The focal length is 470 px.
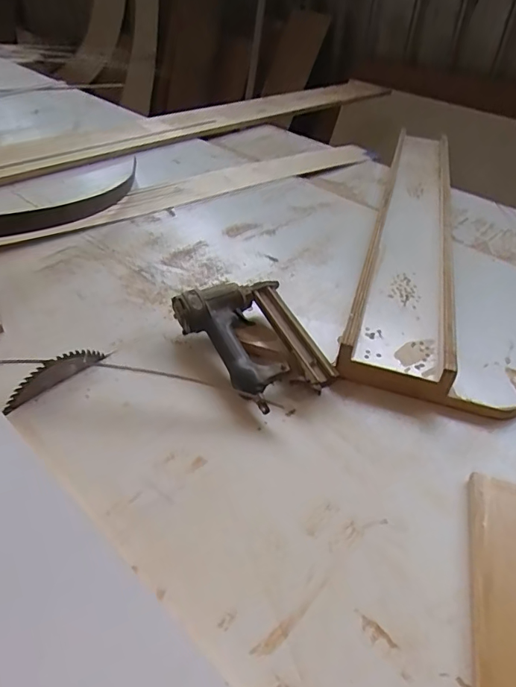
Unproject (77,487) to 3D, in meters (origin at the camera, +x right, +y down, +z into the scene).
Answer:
(-0.205, 0.164, 0.535)

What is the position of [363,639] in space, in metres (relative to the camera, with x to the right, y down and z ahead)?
(0.097, 0.272, 0.432)

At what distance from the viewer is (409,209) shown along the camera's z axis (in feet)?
3.60

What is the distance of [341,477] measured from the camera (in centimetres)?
55.3

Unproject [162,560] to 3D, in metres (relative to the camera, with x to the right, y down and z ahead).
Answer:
(-0.096, 0.217, 0.470)

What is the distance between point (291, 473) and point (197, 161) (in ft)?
3.23

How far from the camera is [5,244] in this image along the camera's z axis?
853 mm

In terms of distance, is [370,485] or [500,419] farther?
[500,419]

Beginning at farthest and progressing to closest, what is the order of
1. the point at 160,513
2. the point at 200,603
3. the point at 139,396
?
the point at 139,396
the point at 160,513
the point at 200,603

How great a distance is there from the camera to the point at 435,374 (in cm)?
64.5

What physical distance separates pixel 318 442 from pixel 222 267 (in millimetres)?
417

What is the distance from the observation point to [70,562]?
1.848 feet

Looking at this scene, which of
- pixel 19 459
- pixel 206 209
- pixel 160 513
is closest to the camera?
pixel 160 513

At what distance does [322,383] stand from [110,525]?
1.029ft

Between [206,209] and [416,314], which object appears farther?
[206,209]

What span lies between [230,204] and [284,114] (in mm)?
729

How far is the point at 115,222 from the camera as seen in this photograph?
3.225 feet

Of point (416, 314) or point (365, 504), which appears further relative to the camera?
point (416, 314)

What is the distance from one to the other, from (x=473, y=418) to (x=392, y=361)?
12.9cm

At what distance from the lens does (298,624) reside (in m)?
0.44

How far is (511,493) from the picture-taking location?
0.53 m

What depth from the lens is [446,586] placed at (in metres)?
0.46

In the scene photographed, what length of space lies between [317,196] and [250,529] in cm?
87.9
